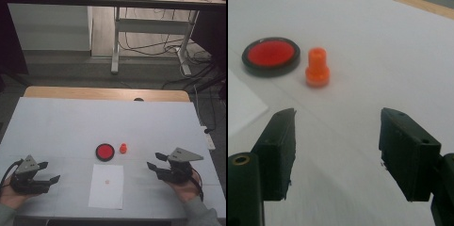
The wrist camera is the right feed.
1. The stamp at column 316, row 67 width? Reply in plain English.
Around 2.2 centimeters, I'd say.
2. Along its longest axis, how long is the stamp at column 316, row 67? Reply in plain English.
4.2 centimeters end to end.
